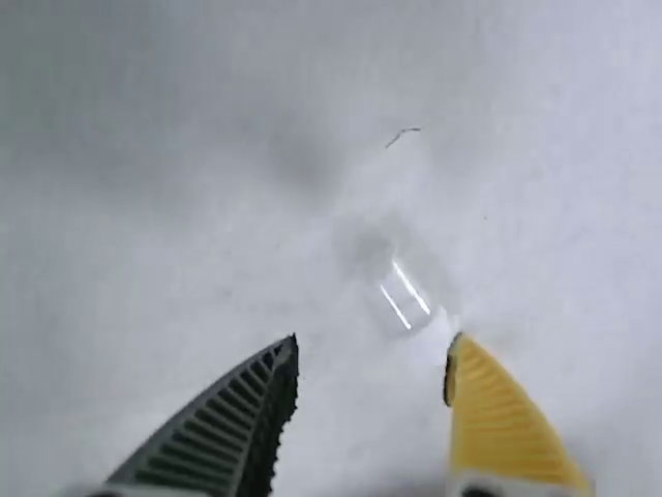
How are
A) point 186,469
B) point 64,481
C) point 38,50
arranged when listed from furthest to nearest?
point 64,481, point 38,50, point 186,469

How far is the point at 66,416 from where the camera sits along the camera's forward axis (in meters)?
0.196

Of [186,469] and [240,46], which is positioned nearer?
[186,469]

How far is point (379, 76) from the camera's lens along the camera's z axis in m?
0.158

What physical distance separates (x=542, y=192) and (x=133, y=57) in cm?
15.0

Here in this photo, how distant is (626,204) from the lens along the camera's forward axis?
0.592 ft

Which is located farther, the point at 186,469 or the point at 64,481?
the point at 64,481

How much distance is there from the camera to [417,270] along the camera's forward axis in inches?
7.17

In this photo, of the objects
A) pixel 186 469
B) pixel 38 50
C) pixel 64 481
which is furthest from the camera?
pixel 64 481

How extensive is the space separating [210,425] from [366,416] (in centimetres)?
13.0

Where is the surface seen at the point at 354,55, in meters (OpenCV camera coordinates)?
(0.010, -0.062, 0.155)

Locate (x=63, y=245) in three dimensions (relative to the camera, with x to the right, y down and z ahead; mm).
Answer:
(-93, 1, 168)

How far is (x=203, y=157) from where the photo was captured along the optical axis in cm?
16.4

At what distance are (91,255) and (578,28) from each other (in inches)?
7.31

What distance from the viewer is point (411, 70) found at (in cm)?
15.8

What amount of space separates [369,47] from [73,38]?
0.306ft

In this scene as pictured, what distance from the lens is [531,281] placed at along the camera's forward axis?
0.616 ft

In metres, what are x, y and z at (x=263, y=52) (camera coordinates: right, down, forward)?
(-0.020, -0.062, 0.153)

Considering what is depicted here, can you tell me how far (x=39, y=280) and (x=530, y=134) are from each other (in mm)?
185

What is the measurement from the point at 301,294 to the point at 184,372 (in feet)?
0.195

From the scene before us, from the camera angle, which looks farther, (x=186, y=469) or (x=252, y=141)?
(x=252, y=141)

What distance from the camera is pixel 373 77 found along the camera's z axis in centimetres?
15.8

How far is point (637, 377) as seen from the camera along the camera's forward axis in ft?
0.699
